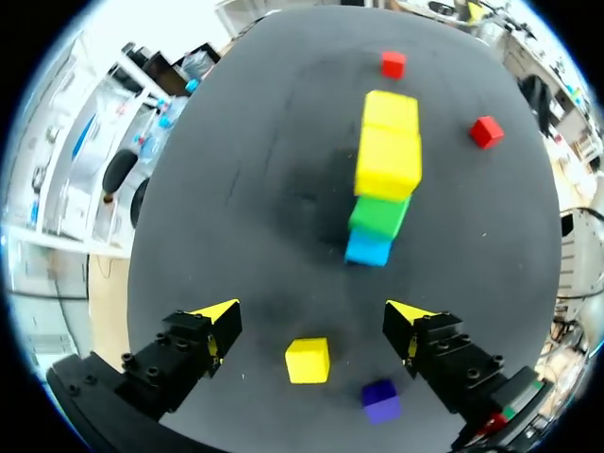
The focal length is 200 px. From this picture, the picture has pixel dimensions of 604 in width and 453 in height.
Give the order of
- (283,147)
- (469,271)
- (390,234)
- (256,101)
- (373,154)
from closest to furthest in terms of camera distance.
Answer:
(373,154), (390,234), (469,271), (283,147), (256,101)

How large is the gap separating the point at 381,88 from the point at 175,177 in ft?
1.000

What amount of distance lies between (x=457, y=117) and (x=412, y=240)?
0.604 ft

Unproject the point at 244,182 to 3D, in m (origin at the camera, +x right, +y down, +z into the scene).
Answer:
(-0.072, -0.052, 0.201)

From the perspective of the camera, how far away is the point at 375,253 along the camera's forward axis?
13.8 cm

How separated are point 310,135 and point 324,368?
0.735ft

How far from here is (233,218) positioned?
0.643 ft

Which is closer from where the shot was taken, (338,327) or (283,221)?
(338,327)

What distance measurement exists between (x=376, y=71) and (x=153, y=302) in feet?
1.487

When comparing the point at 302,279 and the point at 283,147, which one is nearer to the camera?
the point at 302,279

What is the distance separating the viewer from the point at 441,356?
47 mm

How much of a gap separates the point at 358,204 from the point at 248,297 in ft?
0.445

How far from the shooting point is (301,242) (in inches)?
7.10

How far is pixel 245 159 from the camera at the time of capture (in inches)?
8.14

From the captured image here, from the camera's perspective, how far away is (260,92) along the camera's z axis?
22.6 cm

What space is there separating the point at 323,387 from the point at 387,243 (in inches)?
5.99

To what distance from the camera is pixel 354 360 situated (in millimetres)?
153

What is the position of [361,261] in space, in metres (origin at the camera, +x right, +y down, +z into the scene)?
(0.038, 0.023, 0.144)

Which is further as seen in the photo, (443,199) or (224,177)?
(224,177)

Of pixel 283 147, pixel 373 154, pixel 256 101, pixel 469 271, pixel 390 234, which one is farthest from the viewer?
pixel 256 101

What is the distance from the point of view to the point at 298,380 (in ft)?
0.421

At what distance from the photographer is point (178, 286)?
7.66 inches

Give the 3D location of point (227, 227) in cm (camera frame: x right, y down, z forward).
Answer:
(-8.7, -0.3, 19.5)
